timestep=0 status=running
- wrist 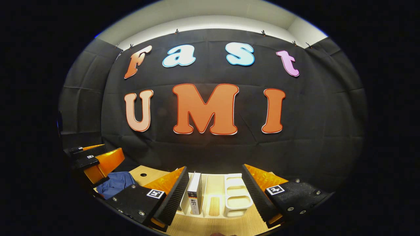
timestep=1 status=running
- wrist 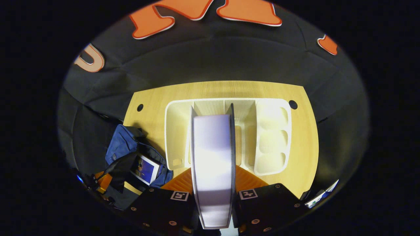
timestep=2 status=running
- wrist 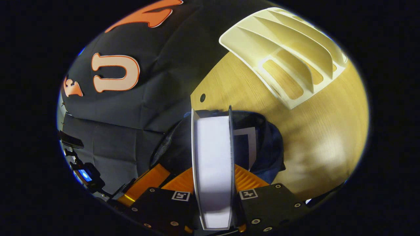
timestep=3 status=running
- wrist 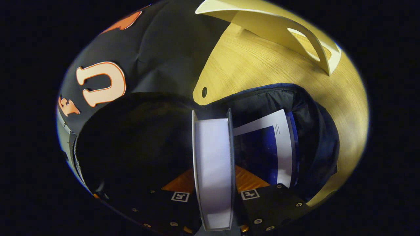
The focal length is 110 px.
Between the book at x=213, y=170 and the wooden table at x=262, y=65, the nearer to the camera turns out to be the book.
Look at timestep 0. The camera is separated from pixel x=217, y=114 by 55.3 centimetres.
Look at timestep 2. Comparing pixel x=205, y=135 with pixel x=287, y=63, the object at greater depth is pixel x=287, y=63.
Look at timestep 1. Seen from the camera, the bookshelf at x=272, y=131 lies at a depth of 23.4 centimetres.
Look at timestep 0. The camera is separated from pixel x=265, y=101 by 53.7 centimetres.
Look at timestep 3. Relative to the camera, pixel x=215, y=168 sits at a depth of 9.6 centimetres.
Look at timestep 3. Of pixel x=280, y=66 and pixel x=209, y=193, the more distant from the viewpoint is pixel x=280, y=66.
